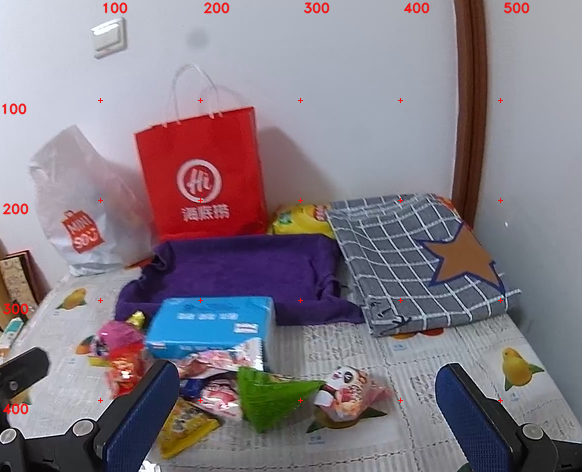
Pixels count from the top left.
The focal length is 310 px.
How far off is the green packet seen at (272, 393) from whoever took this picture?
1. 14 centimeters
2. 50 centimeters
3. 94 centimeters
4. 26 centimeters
4. 26 centimeters
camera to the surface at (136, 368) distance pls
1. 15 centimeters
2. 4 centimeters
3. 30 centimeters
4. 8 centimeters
3. 30 centimeters
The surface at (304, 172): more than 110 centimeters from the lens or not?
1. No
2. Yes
1. No
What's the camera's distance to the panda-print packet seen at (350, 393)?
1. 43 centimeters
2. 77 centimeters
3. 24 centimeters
3. 24 centimeters
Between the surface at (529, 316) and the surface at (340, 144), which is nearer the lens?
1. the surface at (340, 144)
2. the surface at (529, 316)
2. the surface at (529, 316)
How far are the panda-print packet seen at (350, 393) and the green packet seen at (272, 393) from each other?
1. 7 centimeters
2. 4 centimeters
1. 7 centimeters
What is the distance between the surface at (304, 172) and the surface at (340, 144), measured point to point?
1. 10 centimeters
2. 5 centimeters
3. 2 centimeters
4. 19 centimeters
1. 10 centimeters
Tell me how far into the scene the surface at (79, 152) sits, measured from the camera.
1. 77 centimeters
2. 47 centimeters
2. 47 centimeters
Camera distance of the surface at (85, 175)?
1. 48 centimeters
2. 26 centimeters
1. 48 centimeters
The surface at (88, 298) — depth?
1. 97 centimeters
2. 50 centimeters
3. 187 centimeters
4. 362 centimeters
2. 50 centimeters
